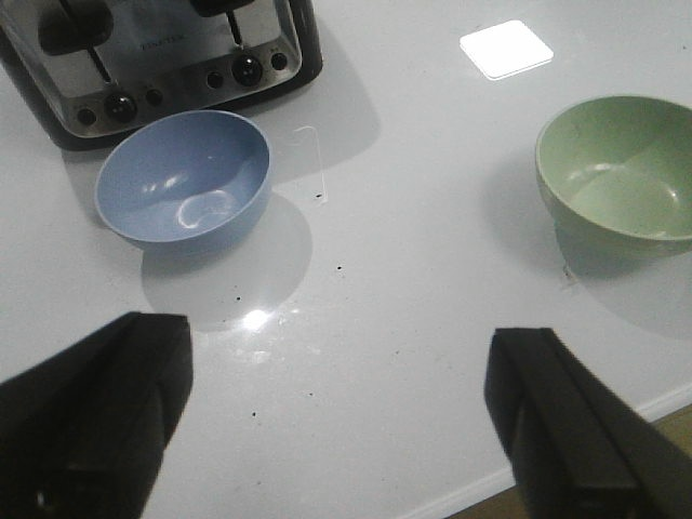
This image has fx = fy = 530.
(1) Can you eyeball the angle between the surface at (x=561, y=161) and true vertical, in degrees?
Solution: 24 deg
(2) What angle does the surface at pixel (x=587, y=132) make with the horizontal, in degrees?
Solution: 69 deg
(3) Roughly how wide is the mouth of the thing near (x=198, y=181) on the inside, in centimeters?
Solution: 12.9cm
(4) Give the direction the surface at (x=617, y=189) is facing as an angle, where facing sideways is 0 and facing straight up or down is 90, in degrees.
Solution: 84 deg
